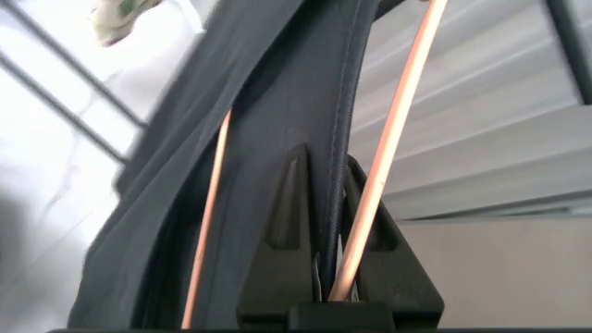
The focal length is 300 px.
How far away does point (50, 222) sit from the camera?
83.3 centimetres

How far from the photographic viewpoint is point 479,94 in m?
1.04

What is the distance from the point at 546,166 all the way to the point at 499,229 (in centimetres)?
29.6

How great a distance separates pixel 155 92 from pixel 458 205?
141.0 centimetres

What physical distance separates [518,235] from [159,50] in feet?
5.06

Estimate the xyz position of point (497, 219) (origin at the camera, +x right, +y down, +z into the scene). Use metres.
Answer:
(0.817, 0.211, 1.180)

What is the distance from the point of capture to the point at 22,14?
91.7 cm

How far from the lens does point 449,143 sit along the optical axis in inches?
47.82

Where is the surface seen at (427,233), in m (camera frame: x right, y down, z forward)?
(0.589, 0.292, 1.298)

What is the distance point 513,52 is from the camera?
91.0 centimetres

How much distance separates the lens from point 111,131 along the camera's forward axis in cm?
99.8

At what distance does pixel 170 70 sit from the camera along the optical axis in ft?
3.95

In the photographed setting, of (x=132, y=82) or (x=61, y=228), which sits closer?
(x=61, y=228)

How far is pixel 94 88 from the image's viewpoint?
1.00 m

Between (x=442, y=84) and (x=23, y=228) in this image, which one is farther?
(x=442, y=84)

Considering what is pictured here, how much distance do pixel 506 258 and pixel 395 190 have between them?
57.2 centimetres

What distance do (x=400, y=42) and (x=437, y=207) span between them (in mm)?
844

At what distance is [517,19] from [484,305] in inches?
35.34

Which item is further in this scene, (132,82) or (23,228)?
(132,82)

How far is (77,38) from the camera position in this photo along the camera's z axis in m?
1.00

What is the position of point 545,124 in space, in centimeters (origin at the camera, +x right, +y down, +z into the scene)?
(88.0, -14.9, 102.2)
